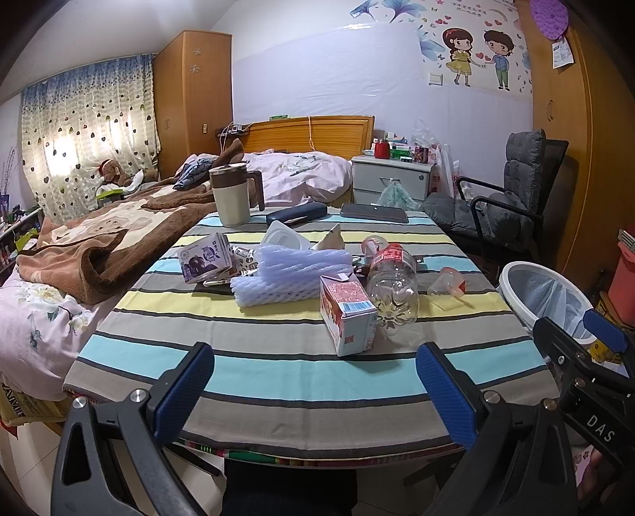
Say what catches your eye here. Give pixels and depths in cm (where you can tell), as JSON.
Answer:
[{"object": "purple carton", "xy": [204, 258], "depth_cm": 29.8}, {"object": "empty plastic bottle", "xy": [391, 280], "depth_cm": 23.8}, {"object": "striped tablecloth", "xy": [277, 381], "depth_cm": 20.2}, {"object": "red drink carton", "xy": [347, 315], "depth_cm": 19.8}, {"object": "clear wrapper", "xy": [448, 282]}]

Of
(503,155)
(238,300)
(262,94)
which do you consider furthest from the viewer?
(262,94)

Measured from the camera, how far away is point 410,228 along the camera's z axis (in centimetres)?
49.8

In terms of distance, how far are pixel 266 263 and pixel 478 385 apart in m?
0.260

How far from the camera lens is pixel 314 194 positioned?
3.395 feet

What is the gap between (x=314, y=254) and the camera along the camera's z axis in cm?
27.7

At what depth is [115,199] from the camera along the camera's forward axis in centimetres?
161.9

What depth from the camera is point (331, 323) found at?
237 millimetres

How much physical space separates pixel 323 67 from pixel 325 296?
73.26 inches

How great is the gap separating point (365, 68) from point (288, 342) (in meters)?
1.765

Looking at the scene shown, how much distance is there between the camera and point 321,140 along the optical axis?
149.5cm

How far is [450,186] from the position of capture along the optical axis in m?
1.126

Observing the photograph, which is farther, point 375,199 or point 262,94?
point 262,94

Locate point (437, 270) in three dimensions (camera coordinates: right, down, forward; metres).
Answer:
(0.192, -0.006, 0.349)

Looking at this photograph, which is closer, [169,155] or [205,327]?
[205,327]

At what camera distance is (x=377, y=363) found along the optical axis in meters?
0.215

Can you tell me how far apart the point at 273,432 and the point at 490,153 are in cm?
161.1

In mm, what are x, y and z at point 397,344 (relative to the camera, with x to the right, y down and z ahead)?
(85, 72, 234)
